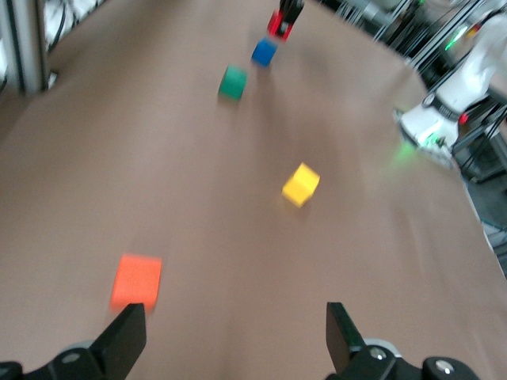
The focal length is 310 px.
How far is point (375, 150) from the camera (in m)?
0.896
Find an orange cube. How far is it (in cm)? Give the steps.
Pixel: (138, 275)
Edge pixels: (115, 280), (159, 286)
Apparent size = √((159 − 115)² + (286 − 280)²) = 44 px
Actual size ≈ 5.2 cm
Distance from the camera = focal length × actual size ÷ apparent size = 310 × 5.2 ÷ 44 = 36.6 cm
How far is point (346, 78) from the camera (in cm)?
109.6
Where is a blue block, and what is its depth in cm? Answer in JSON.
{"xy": [264, 51], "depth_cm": 84.0}
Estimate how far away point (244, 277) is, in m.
0.485
